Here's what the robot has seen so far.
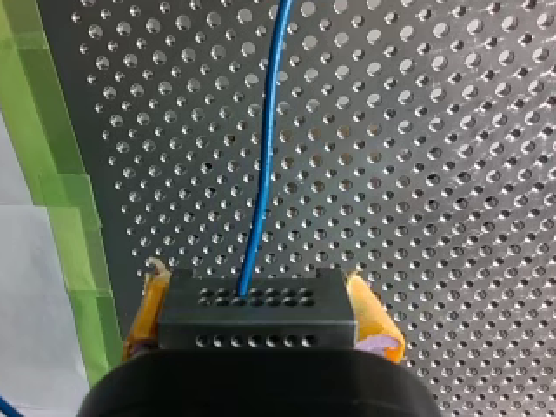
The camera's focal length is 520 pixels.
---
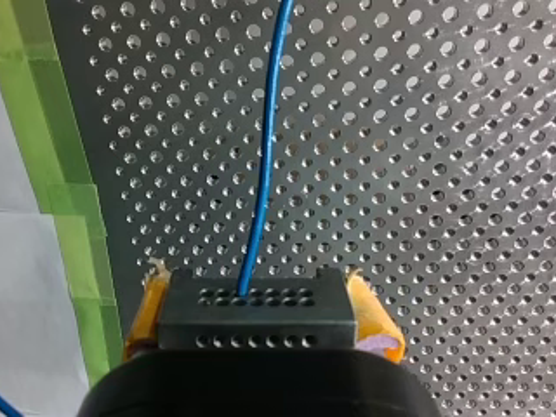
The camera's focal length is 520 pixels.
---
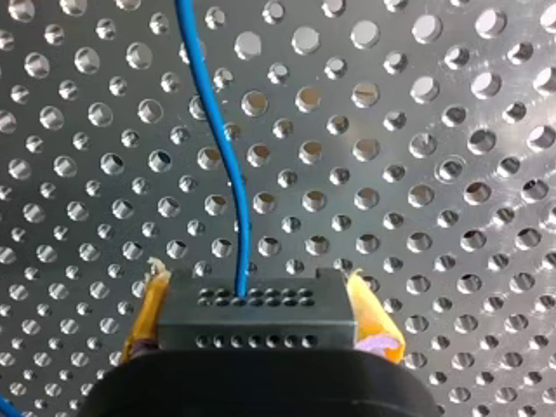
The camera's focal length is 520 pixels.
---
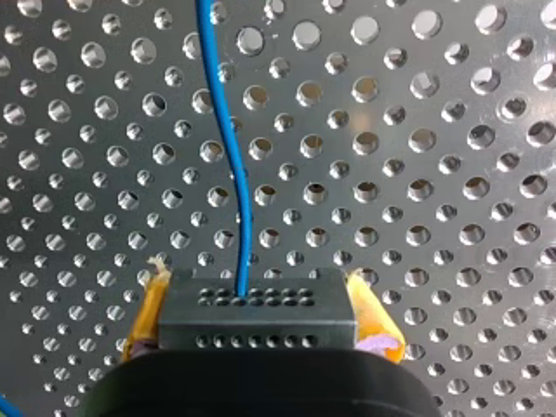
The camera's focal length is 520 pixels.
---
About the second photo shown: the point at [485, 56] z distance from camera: 0.337 m.
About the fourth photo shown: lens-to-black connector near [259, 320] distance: 0.103 m.
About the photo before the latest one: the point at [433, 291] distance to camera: 0.222 m.
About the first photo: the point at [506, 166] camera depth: 0.371 m.
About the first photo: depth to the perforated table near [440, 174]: 0.376 m.
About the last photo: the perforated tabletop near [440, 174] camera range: 0.203 m.
